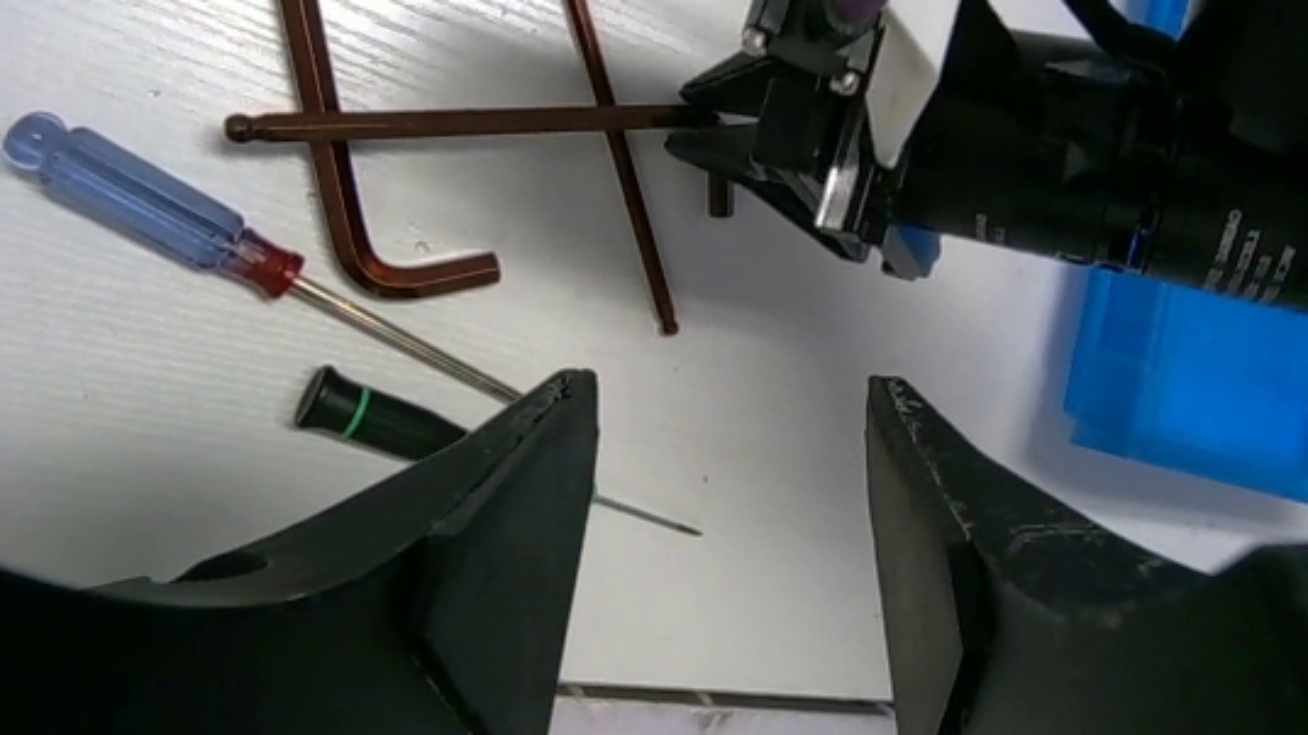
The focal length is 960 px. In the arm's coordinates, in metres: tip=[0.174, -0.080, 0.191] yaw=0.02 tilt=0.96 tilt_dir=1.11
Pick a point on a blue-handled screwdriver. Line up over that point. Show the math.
Blue-handled screwdriver: pixel (84, 169)
Spot straight below the gripper: (433, 306)
Gap right in the image ≈ -0.089 m
Gap up in the image ≈ 0.040 m
Image right, in the arm's axes = (cos(yaw), sin(yaw)) = (cos(0.02), sin(0.02)) = (1.000, 0.020)
Image up, in the arm's axes = (-sin(yaw), cos(yaw)) = (-0.020, 1.000)
Move = gap right · image right + gap up · image up = -0.089 · (1.000, 0.020) + 0.040 · (-0.020, 1.000) = (-0.090, 0.038) m
Goal = tip + move = (0.174, -0.080) + (-0.090, 0.038) = (0.084, -0.042) m
Length of the move = √((-0.090)² + 0.038²) = 0.098 m
Lined up to begin with (within 0.02 m)? 0.098 ≥ 0.02, so no
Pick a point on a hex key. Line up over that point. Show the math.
Hex key: pixel (386, 279)
Spot straight below the gripper: (433, 306)
Gap right in the image ≈ -0.015 m
Gap up in the image ≈ 0.009 m
Image right, in the arm's axes = (cos(yaw), sin(yaw)) = (cos(0.02), sin(0.02)) = (1.000, 0.020)
Image up, in the arm's axes = (-sin(yaw), cos(yaw)) = (-0.020, 1.000)
Move = gap right · image right + gap up · image up = -0.015 · (1.000, 0.020) + 0.009 · (-0.020, 1.000) = (-0.015, 0.009) m
Goal = tip + move = (0.174, -0.080) + (-0.015, 0.009) = (0.159, -0.071) m
Length of the move = √((-0.015)² + 0.009²) = 0.017 m
Lined up to begin with (within 0.02 m)? 0.017 < 0.02, so yes
